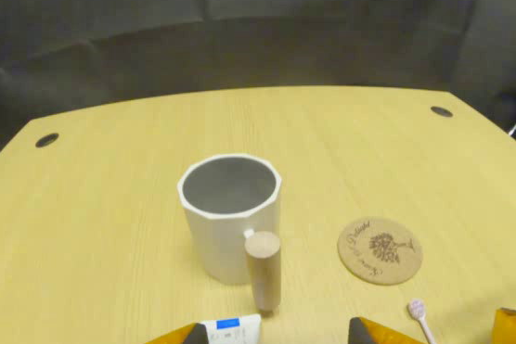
[request] If this photo were turned upside down, which would then appear higher in it: the white toothpaste tube or the cup?
[reply] The white toothpaste tube
[request] Which way should the coaster located at <380, 252> be pushed to move it toward the middle of the photo, right or left?
[reply] Left
